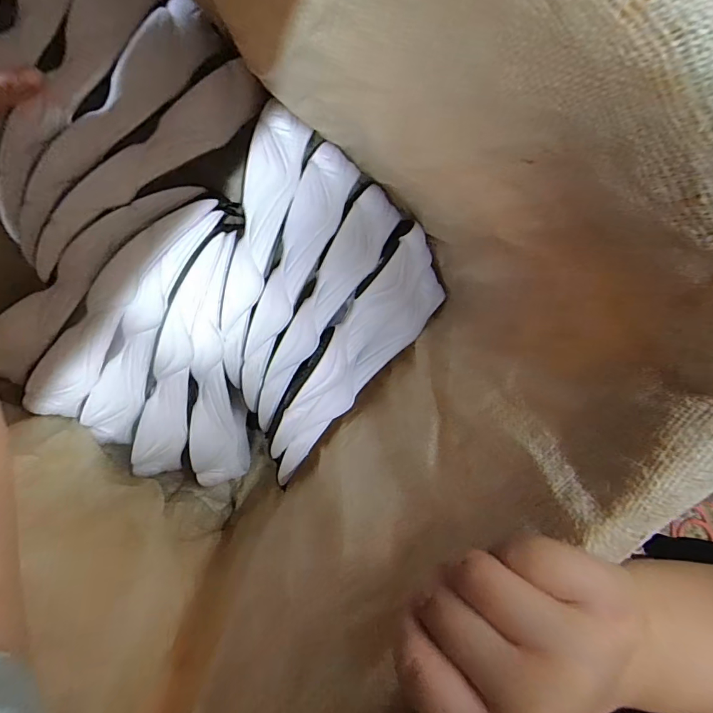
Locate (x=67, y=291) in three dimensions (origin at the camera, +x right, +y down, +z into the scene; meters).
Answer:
(-0.274, -0.061, 0.395)

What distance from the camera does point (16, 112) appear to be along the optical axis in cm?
34.4

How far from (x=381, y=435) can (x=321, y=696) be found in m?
0.188

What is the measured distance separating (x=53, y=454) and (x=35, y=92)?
315 millimetres

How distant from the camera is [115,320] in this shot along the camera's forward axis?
39.5 centimetres

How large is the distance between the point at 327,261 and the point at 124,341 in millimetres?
214

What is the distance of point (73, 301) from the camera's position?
1.305ft

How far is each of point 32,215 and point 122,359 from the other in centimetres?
14.5

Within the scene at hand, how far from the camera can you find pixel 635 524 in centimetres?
16.0

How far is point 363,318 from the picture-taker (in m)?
0.419

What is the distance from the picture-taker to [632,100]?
5.36 inches

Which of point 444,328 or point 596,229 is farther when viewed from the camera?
point 444,328

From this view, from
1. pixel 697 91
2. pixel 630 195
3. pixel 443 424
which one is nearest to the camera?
pixel 697 91

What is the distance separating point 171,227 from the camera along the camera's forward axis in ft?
1.238

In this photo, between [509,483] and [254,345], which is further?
[254,345]

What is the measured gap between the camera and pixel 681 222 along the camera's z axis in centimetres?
15.3

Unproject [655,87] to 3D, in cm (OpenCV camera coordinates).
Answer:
(9.2, -8.3, 12.9)

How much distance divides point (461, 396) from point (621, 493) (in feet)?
0.466

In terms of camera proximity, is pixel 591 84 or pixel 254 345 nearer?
pixel 591 84

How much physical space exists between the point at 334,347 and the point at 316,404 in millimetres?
60

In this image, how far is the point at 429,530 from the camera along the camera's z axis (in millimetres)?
236

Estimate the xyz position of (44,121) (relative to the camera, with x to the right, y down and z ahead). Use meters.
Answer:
(-0.263, -0.199, 0.352)

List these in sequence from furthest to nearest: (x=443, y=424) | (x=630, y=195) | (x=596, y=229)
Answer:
(x=443, y=424) → (x=596, y=229) → (x=630, y=195)
